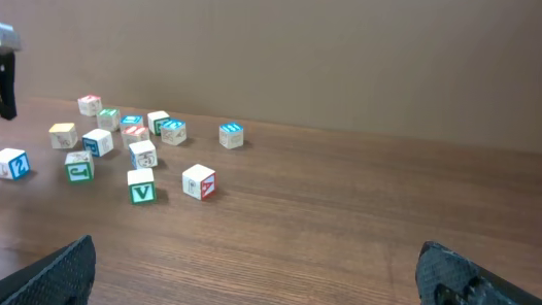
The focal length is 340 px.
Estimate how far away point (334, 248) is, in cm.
34.4
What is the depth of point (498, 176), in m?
0.483
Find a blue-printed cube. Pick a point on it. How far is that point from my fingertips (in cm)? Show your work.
Where the fingertips would meet: at (255, 257), depth ≈ 9.5 cm
Blue-printed cube: at (8, 162), depth ≈ 42.3 cm
Ahead = object depth - fingertip depth = 42.3 - 9.5 = 32.8 cm
Right of the fingertips ≈ -31.7 cm
Down from the fingertips ≈ 0.0 cm
Distance = √(ahead² + right² + down²) = √(32.8² + (-31.7)² + 0.0²) = 45.6 cm
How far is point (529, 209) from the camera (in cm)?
41.5
